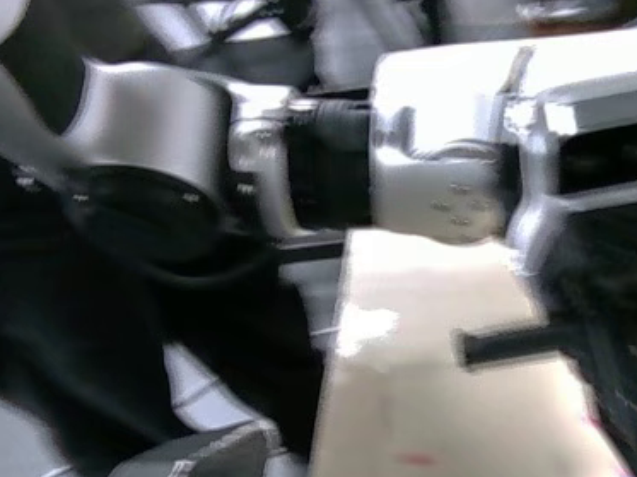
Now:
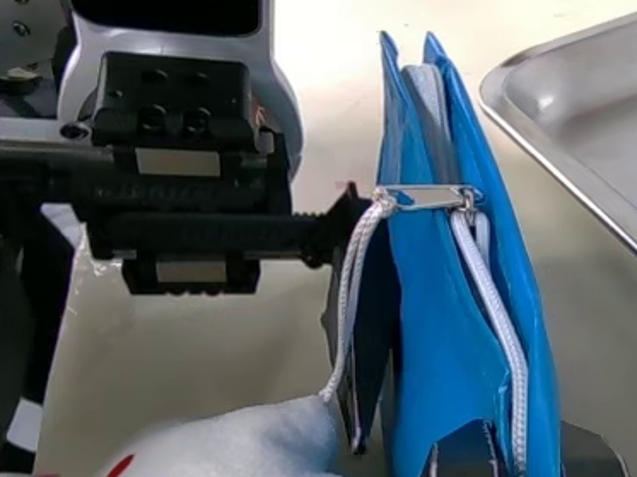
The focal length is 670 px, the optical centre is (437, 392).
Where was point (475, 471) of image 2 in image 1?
on the gripper
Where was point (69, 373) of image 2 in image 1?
out of view
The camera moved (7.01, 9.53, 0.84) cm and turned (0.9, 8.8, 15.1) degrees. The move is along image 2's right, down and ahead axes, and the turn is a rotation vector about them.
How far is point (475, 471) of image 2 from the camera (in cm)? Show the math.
Same point in image 1: it moves with the camera, so can't triangulate
Depth by eye ≈ 7.5 cm
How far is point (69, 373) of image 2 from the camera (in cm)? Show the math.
Same point in image 1: out of view, so can't triangulate
Depth by eye ≈ 23.7 cm
